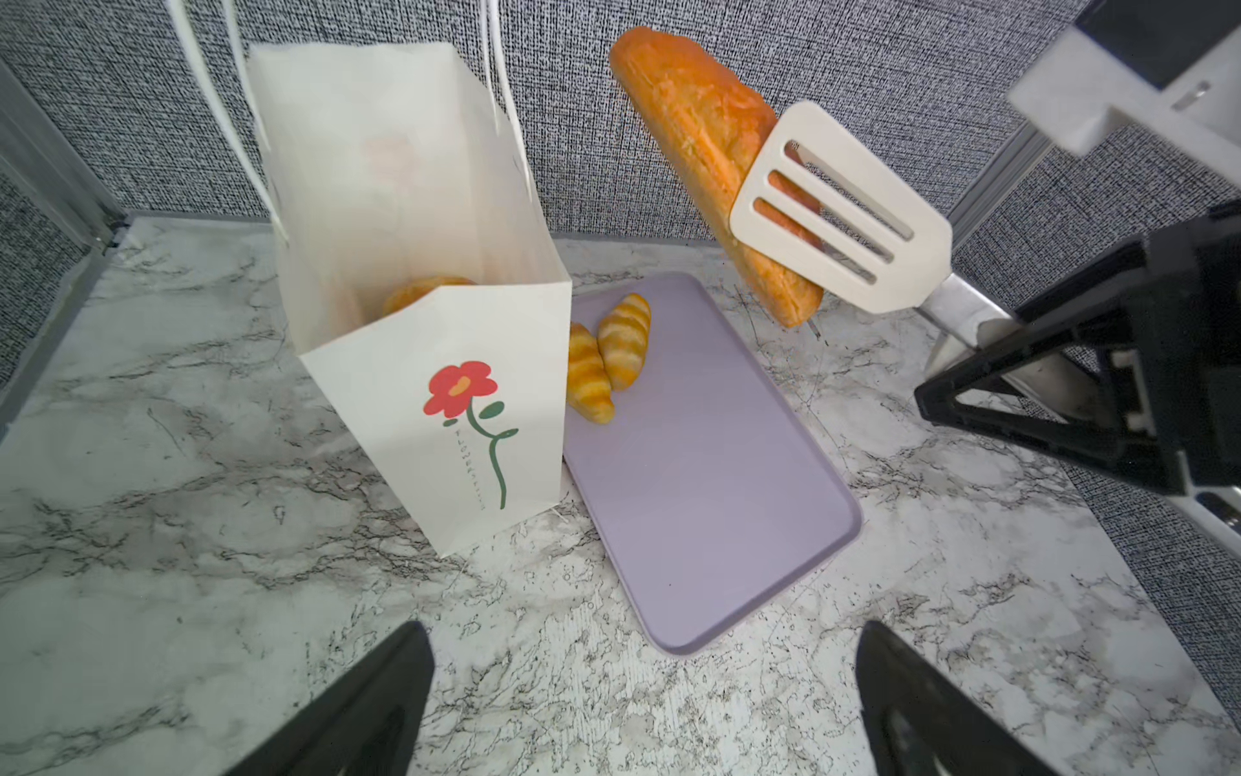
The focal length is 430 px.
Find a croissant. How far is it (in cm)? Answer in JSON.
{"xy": [627, 324], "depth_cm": 49.4}
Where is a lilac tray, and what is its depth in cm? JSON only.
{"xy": [721, 505], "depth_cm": 44.7}
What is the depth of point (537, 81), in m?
0.494
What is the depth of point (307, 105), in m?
0.267
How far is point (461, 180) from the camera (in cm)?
34.4
